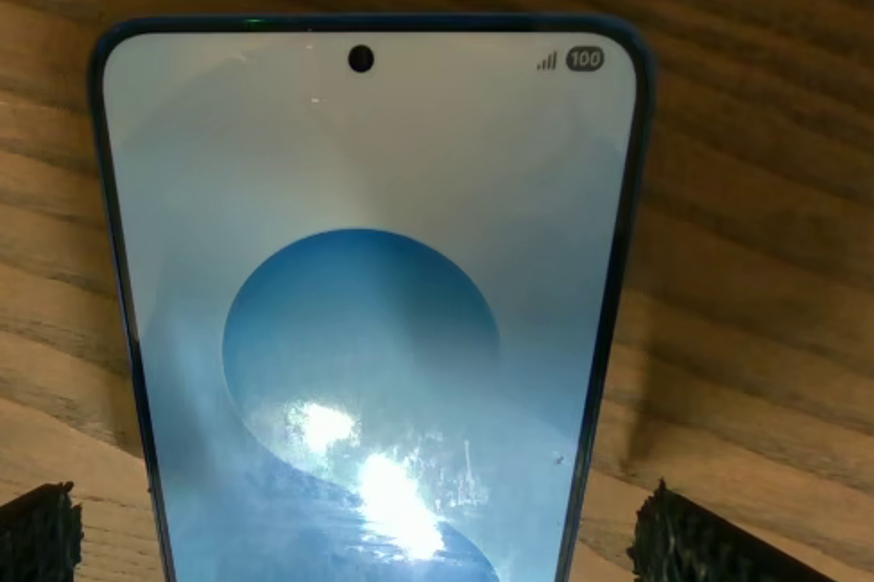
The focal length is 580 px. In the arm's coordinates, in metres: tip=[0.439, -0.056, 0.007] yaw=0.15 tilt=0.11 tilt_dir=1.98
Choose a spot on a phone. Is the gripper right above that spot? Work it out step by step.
Phone: pixel (369, 169)
Where the gripper would land: (356, 496)
Offset right in the picture ≈ 0.002 m
Offset up in the picture ≈ 0.055 m
Picture right, in the arm's axes = (cos(yaw), sin(yaw)) = (cos(0.15), sin(0.15)) = (0.989, 0.149)
Picture up, in the arm's axes = (-sin(yaw), cos(yaw)) = (-0.149, 0.989)
Move = offset right · picture right + offset up · picture up = 0.002 · (0.989, 0.149) + 0.055 · (-0.149, 0.989) = (-0.006, 0.055) m
New position = tip + move = (0.439, -0.056) + (-0.006, 0.055) = (0.433, -0.001) m
Length of the move = √((-0.006)² + 0.055²) = 0.055 m
Lined up (within 0.02 m)? 0.055 ≥ 0.02, so no
